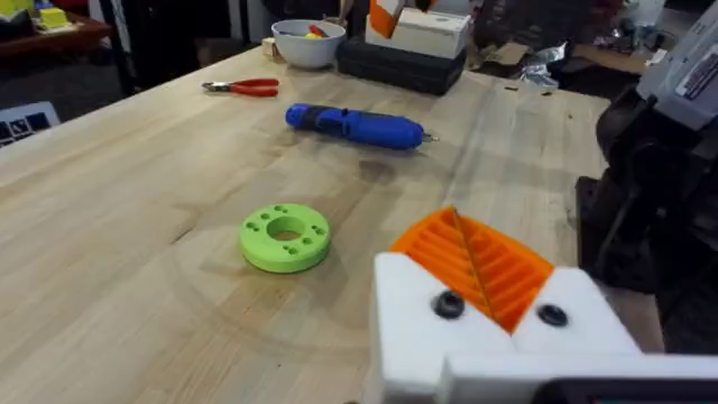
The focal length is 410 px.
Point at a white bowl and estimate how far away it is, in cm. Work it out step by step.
Pixel: (309, 42)
Edge pixels: (275, 41), (338, 46)
Apparent size = √((338 - 275)² + (46 - 41)²) = 63 px
Physical size ≈ 12.2 cm
Depth = focal length · physical size / apparent size = 410 · 12.2 / 63 = 79.4 cm
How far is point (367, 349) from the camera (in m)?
0.322
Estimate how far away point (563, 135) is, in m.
0.677
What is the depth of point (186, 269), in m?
0.374
